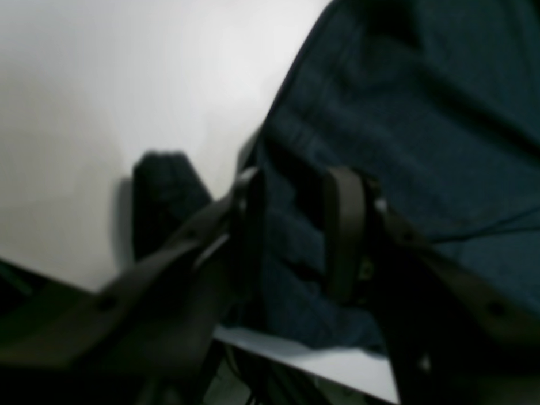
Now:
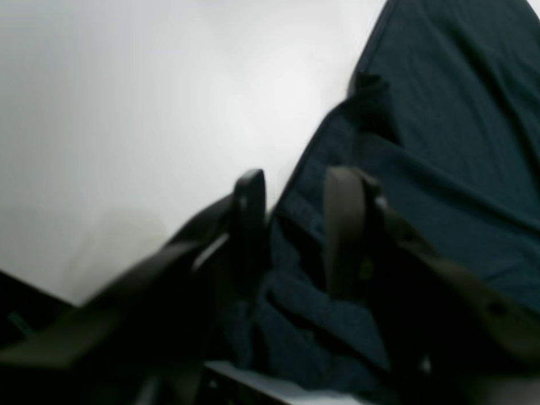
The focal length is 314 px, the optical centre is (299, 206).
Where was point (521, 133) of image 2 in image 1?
out of view
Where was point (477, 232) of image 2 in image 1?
[505, 166]
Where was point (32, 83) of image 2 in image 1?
out of view
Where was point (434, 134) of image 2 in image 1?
[460, 45]
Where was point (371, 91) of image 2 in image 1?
out of view
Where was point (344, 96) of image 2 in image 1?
out of view
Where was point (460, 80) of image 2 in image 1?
out of view
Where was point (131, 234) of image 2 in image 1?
[68, 160]
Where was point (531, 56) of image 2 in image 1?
out of view
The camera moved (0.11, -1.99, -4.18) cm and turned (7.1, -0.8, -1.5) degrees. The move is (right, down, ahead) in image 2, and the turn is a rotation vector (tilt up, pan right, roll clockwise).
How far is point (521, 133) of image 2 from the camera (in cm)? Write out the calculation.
In image 1: out of view, so can't triangulate
Estimated depth: about 31.8 cm
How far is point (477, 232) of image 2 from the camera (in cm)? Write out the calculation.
In image 1: (505, 166)
Lens distortion: small
Without the rotation = (505, 166) rotated by (-7.1, 0.8, 1.5) degrees = (510, 210)
Shift in x = 510 - 477 = 33 px
Pixels from centre = 510 - 299 = 211 px
Depth = (focal length * move right - pixels from centre * move ahead) / shift = (314 * 0.11 - 211 * (-4.18)) / 33 = (34.54 - (-881.98)) / 33 = 916.52 / 33 = 27.8 cm
